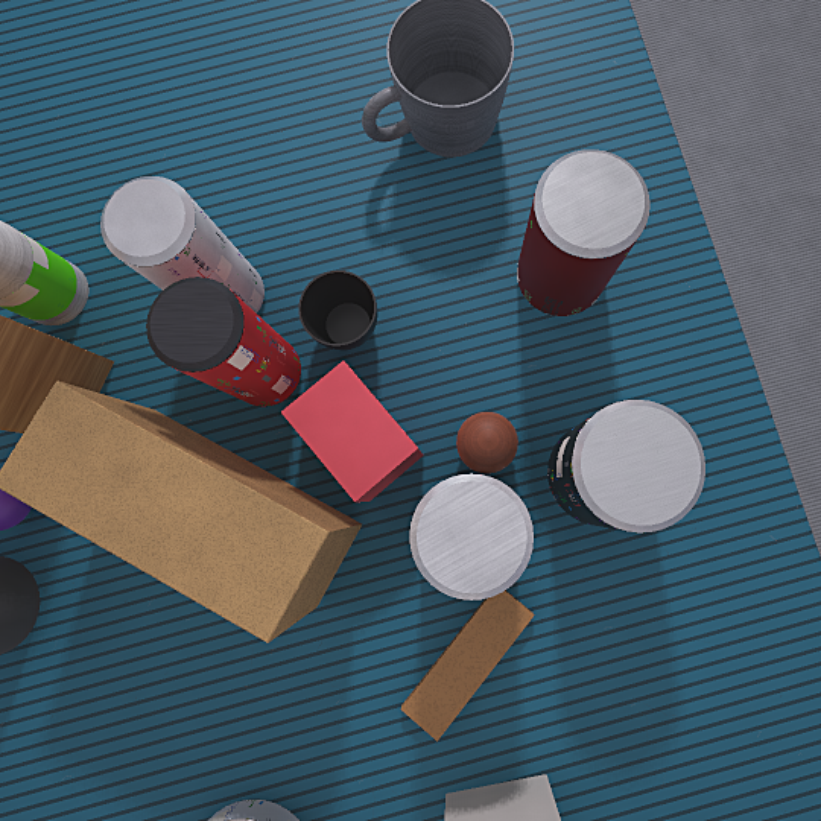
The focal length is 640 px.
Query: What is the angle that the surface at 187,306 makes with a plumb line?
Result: approximately 90 deg
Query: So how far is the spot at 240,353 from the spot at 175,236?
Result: approximately 2.8 inches
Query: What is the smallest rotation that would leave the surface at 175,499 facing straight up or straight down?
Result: approximately 0 deg
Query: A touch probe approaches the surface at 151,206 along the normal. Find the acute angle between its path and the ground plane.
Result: approximately 90 deg
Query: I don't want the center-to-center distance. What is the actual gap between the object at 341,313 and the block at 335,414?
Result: approximately 0.6 inches
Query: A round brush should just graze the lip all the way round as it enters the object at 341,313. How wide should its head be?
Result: approximately 2.0 inches
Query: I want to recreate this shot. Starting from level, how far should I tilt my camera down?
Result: approximately 81 deg
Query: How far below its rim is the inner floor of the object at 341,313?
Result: approximately 1.6 inches
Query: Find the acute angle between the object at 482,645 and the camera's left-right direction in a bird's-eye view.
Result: approximately 50 deg
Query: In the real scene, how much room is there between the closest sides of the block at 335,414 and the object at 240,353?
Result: approximately 0.9 inches
